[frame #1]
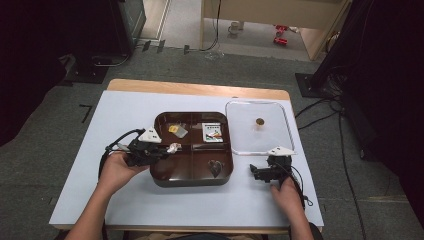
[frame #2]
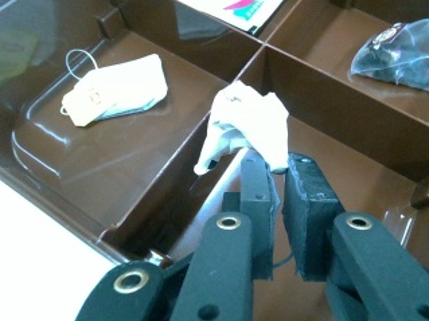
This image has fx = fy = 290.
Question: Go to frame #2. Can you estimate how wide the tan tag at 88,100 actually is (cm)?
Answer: Approx. 2.5 centimeters.

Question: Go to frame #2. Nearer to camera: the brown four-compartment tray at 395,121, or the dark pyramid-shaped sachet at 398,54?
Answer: The brown four-compartment tray.

